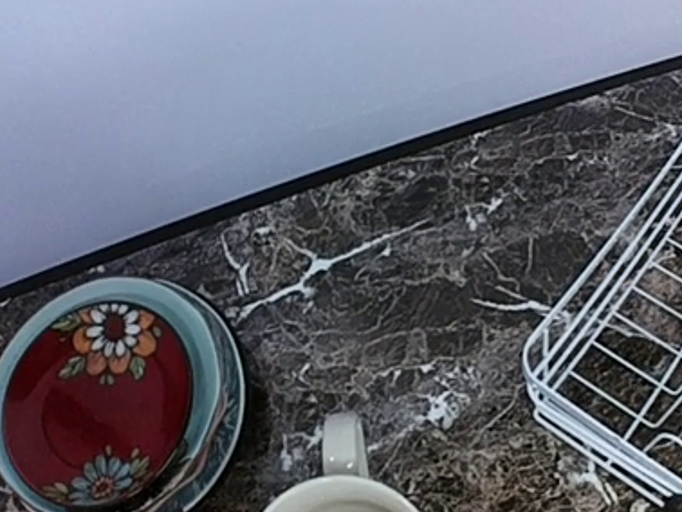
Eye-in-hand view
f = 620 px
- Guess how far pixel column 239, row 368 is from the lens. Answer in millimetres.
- 438 mm
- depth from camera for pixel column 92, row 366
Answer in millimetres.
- 436 mm
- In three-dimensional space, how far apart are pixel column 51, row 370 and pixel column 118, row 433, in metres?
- 0.082 m
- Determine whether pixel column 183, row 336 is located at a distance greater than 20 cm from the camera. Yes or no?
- yes
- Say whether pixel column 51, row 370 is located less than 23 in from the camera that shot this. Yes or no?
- yes
